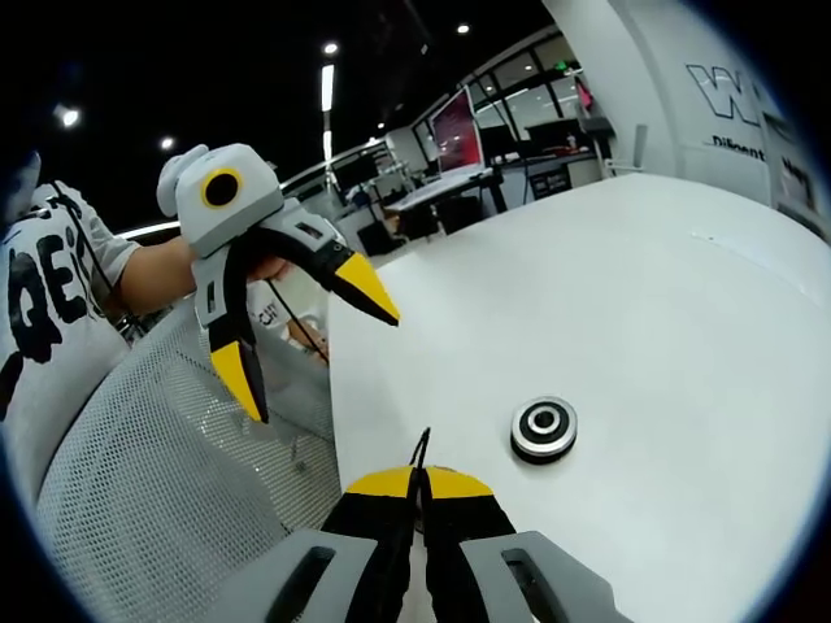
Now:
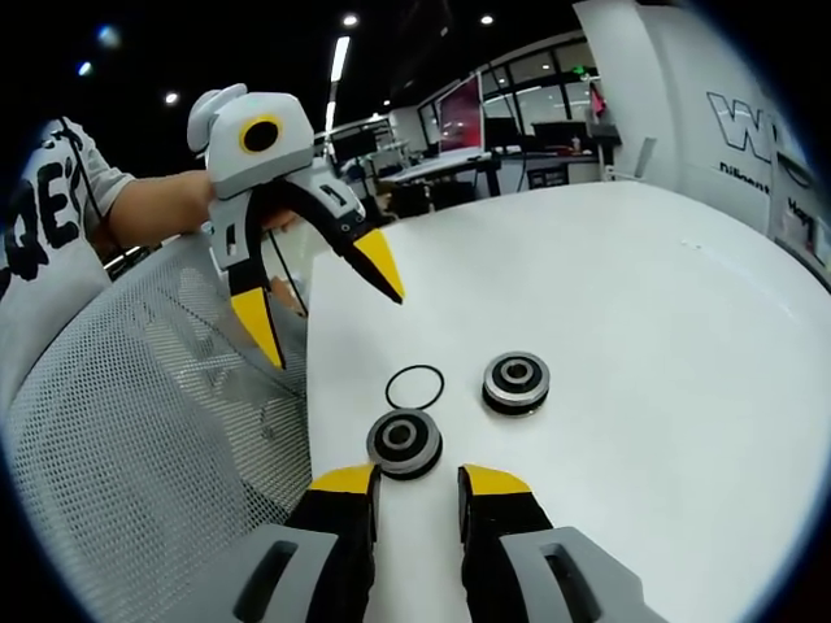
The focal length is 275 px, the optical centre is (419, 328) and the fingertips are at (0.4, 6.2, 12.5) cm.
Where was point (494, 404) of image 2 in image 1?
[522, 455]
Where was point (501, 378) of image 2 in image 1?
[529, 429]
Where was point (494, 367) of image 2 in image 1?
[520, 418]
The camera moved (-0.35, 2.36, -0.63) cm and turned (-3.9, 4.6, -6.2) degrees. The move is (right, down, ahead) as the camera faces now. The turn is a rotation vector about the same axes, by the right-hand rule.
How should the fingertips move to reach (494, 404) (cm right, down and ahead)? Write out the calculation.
Same point in image 1: (522, 455)
Lens distortion: too large to triangulate
Depth by eye ≈ 15.4 cm
Right of the camera ≈ 4.4 cm
Down from the camera ≈ 4.5 cm
Offset = (right, down, depth) − fingertips = (4.4, 4.5, 15.4) − (0.4, 6.2, 12.5) = (4.0, -1.7, 2.9) cm
Between the fingers? no
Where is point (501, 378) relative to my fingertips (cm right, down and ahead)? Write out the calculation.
Same point in image 1: (529, 429)
Lens distortion: too large to triangulate
Depth by eye ≈ 15.7 cm
Right of the camera ≈ 4.9 cm
Down from the camera ≈ 3.0 cm
Offset = (right, down, depth) − fingertips = (4.9, 3.0, 15.7) − (0.4, 6.2, 12.5) = (4.5, -3.2, 3.2) cm
Between the fingers? no
